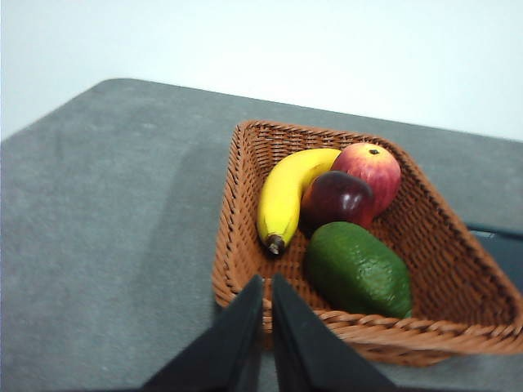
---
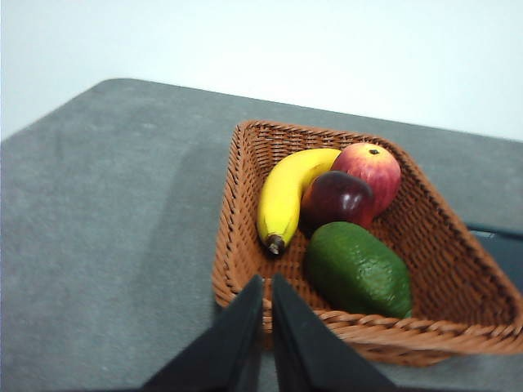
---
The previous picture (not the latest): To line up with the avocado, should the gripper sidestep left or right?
right

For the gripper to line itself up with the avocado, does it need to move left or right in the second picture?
right

